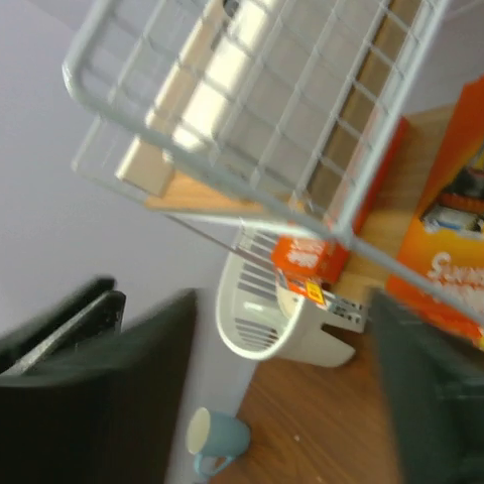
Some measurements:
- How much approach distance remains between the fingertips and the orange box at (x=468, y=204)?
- 9.6cm
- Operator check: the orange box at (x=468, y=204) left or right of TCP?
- Right
